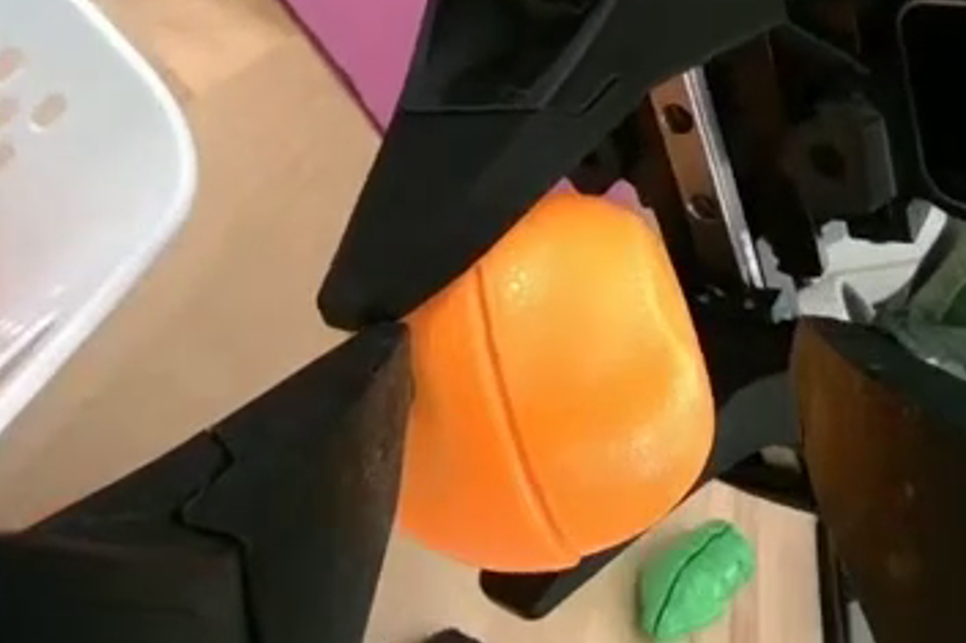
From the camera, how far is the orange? approximately 112 millimeters
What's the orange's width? approximately 39 millimeters
